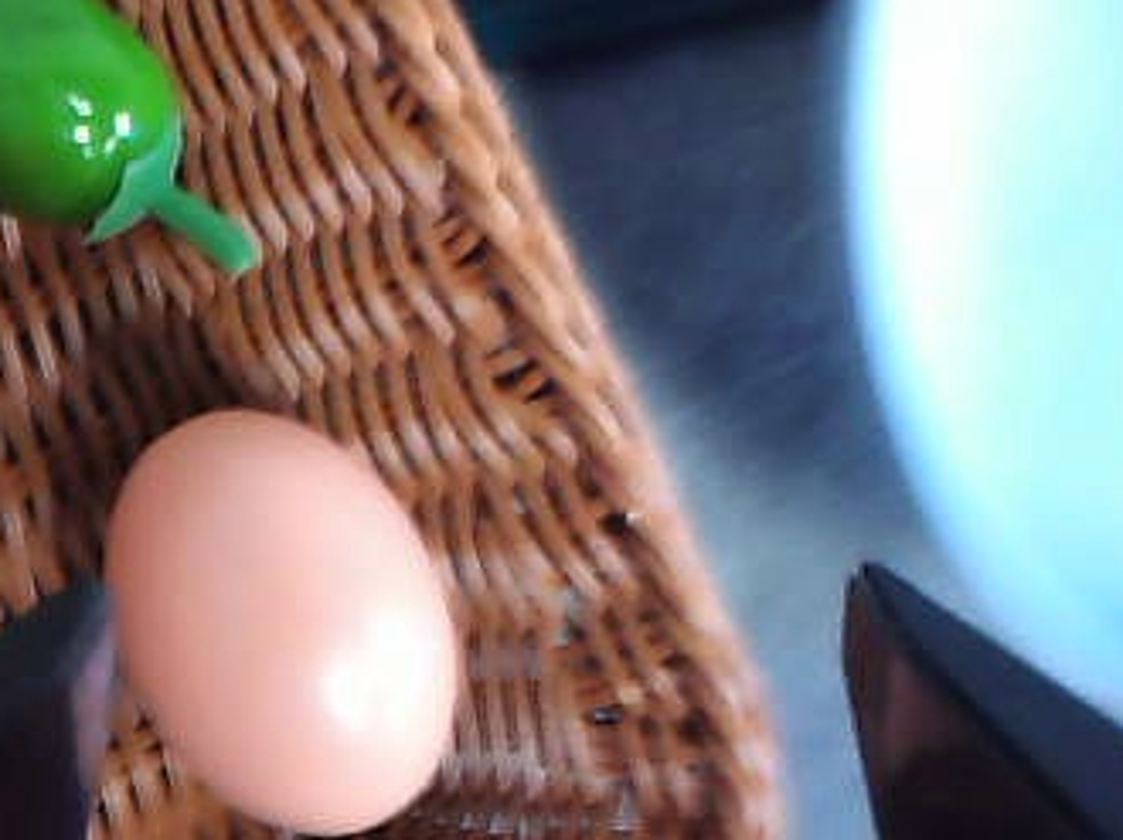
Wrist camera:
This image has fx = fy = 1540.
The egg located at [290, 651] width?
4.2 centimeters, roughly.
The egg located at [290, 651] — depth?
Close to 20.0 centimeters.
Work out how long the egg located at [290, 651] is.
5.9 centimeters or so.
